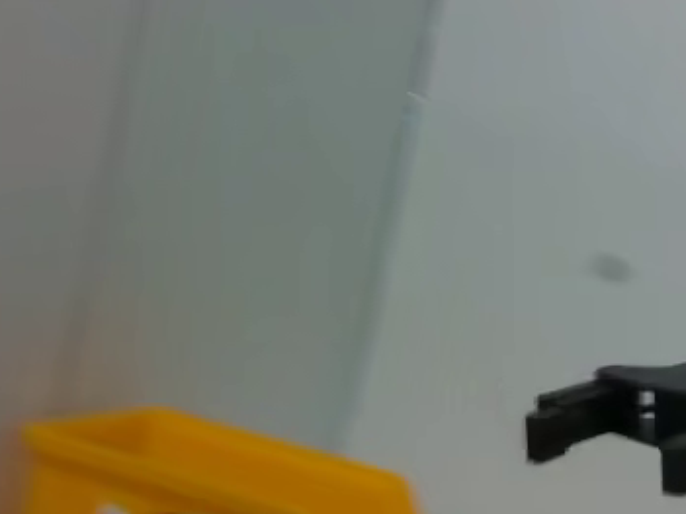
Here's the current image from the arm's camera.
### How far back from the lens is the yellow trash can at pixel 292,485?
74 centimetres.

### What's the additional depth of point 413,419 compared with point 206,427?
30 centimetres.

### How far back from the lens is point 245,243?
88 centimetres.

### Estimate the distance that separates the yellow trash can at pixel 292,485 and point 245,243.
21 centimetres.

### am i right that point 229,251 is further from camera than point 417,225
No.

